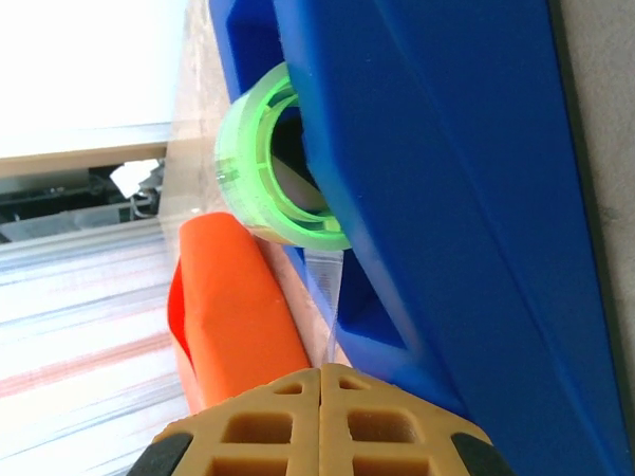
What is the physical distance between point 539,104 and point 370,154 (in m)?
0.043

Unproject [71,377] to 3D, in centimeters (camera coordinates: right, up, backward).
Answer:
(-48.0, -27.1, -81.2)

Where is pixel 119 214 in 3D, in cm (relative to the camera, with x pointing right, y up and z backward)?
(-172.4, 20.8, -363.2)

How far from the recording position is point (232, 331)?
26.7 cm

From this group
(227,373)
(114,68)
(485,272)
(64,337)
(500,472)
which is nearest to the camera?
(500,472)

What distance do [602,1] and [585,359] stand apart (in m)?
0.079

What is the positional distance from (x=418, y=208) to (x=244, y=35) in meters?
0.066

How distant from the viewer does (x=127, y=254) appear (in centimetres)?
90.8

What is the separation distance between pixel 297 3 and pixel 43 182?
401.7 centimetres

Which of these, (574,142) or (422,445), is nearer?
(422,445)

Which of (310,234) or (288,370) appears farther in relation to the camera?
(288,370)

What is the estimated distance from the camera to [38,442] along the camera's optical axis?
76.6 centimetres

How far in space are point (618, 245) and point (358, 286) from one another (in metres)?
0.063

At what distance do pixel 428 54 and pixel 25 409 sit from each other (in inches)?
37.73

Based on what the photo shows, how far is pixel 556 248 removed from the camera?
0.294 ft

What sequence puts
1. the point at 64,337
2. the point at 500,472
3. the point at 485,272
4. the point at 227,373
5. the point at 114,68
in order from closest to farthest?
1. the point at 500,472
2. the point at 485,272
3. the point at 227,373
4. the point at 114,68
5. the point at 64,337

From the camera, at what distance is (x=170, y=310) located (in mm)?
300

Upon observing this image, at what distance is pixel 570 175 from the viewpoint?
0.302 feet

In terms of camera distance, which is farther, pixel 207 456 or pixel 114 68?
pixel 114 68

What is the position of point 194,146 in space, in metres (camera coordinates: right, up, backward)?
(-0.137, 0.103, -0.467)

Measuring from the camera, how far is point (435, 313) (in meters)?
0.080

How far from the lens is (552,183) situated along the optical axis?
90 mm

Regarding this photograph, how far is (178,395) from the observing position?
2.876ft
